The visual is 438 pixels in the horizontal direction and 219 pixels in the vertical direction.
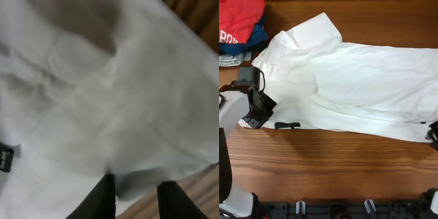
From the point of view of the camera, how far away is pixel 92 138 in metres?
0.088

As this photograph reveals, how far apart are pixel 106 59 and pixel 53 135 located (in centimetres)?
4.6

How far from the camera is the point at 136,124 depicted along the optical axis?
0.254 feet

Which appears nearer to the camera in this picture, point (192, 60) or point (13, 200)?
point (192, 60)

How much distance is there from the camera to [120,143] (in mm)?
85

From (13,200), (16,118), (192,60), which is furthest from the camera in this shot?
(13,200)

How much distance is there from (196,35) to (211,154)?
5.0 centimetres

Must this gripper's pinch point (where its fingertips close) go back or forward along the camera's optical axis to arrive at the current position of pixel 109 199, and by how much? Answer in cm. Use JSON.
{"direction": "back", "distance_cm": 1.9}

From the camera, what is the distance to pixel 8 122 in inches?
3.75

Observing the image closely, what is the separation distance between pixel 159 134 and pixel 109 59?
3.5cm

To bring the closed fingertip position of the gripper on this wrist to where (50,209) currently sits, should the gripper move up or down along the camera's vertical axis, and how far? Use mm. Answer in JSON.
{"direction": "down", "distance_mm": 28}

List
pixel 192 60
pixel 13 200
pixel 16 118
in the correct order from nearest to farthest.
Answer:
pixel 192 60 → pixel 16 118 → pixel 13 200

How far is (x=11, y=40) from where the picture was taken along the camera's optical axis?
0.237 feet

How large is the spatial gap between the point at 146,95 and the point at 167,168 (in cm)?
4.0

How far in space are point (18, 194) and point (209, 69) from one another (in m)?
0.127

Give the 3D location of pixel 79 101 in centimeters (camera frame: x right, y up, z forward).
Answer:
(-1.1, 0.3, 7.9)

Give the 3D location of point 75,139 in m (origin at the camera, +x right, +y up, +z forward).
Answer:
(-0.014, -0.013, 0.091)

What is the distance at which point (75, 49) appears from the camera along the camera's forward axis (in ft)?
0.218

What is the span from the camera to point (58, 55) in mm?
70

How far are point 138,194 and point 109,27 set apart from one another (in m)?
0.083

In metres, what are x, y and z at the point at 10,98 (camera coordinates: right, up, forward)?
(-0.040, 0.004, 0.088)

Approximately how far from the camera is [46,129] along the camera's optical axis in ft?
0.302

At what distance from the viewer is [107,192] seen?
72 mm

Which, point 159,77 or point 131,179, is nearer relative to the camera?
point 159,77

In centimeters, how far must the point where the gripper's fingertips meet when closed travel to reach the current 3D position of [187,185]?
2.6

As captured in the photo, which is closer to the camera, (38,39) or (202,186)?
(38,39)

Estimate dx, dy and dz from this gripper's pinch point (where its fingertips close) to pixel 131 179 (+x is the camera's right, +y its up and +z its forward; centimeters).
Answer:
(-0.4, 0.0, 0.4)
